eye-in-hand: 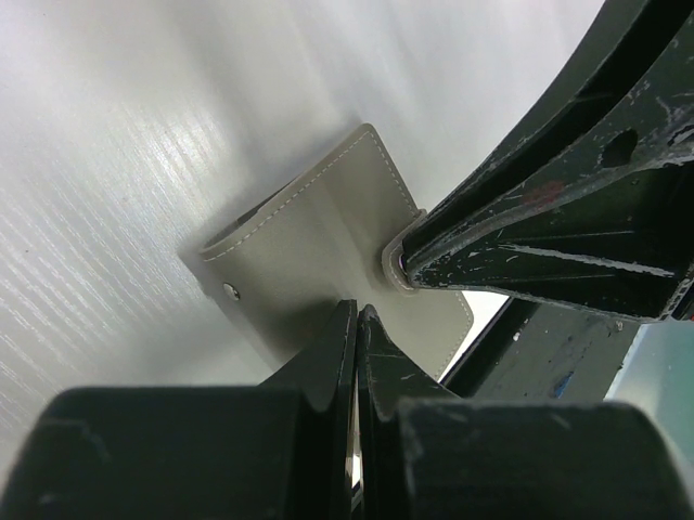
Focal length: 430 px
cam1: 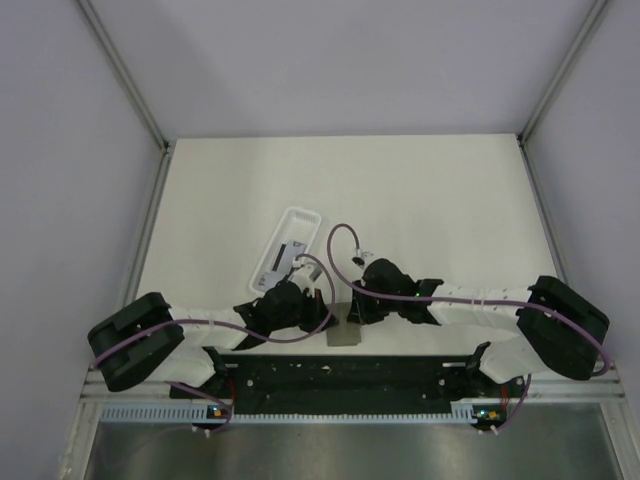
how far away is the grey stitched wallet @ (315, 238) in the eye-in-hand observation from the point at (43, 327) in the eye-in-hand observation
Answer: about 3.1 inches
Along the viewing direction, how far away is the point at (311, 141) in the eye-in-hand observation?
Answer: about 6.1 inches
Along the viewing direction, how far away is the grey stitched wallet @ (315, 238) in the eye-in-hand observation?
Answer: about 5.5 inches
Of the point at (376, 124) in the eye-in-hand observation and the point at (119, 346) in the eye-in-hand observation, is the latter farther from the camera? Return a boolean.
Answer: false
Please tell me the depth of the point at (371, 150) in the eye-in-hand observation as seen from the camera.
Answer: about 6.1 inches
